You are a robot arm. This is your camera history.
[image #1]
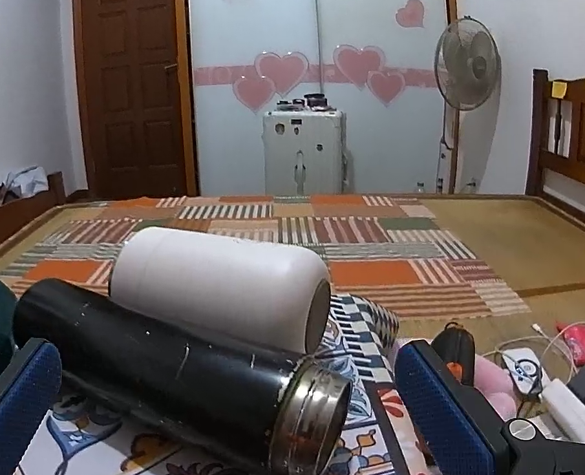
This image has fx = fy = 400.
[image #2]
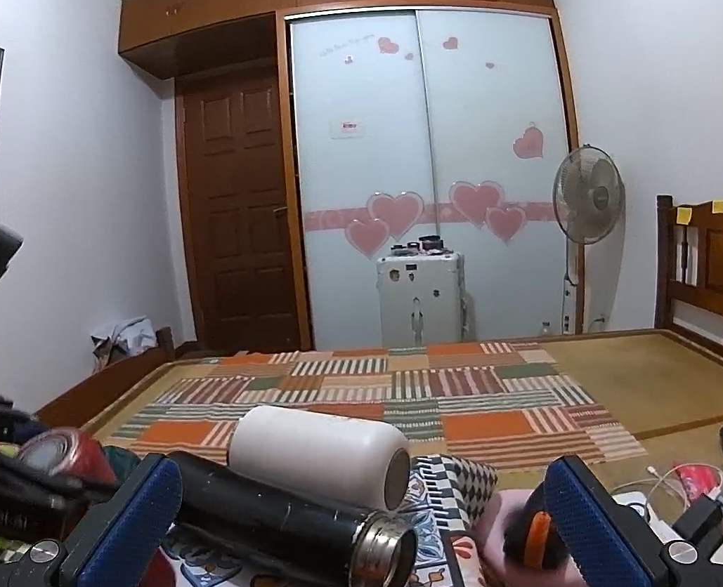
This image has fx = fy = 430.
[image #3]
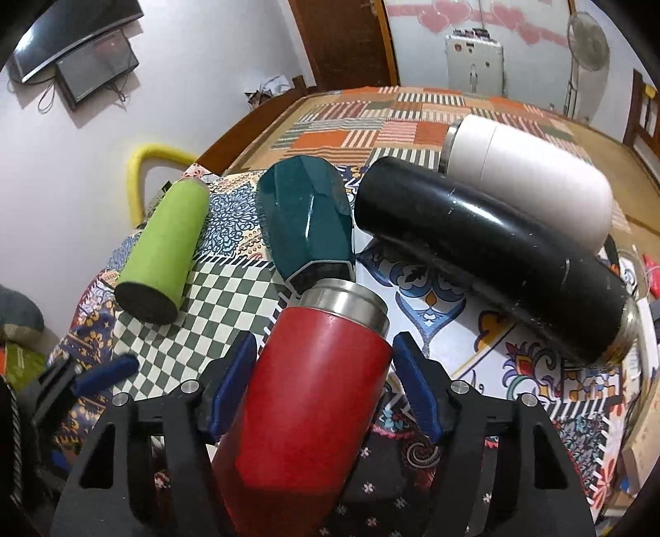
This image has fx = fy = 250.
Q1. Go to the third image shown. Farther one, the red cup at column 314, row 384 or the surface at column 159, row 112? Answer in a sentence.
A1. The surface at column 159, row 112 sits farther back.

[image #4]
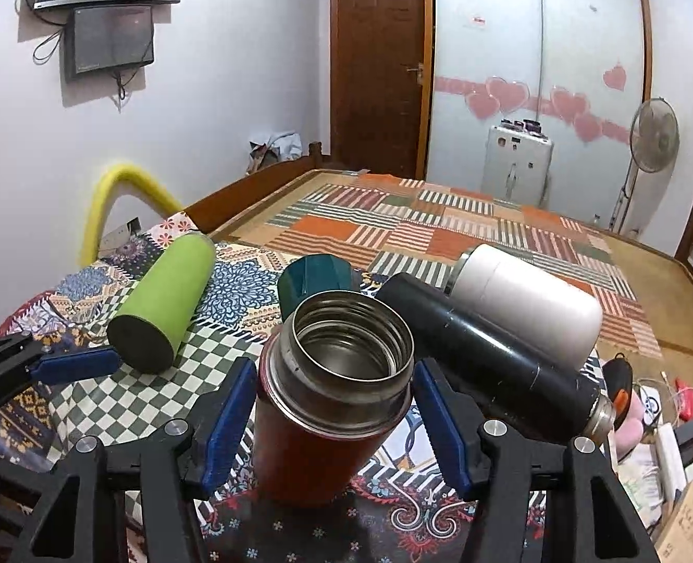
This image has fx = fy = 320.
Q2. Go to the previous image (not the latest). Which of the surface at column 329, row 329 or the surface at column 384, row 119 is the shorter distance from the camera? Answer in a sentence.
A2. The closer one is the surface at column 329, row 329.

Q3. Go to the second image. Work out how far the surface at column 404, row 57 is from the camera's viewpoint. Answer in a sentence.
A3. Its depth is about 2.09 m.

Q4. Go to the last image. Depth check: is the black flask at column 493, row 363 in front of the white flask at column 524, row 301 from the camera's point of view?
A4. yes

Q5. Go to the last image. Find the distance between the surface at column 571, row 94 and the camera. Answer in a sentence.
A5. It's 1.40 m away.

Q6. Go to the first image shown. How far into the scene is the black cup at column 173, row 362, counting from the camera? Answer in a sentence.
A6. That's 0.17 m.

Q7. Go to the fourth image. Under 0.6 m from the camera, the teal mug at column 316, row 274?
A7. yes

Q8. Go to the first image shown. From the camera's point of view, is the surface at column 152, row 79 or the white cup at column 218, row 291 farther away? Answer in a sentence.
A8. The farther one is the surface at column 152, row 79.

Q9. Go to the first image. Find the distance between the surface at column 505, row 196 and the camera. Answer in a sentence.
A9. It's 1.48 m away.

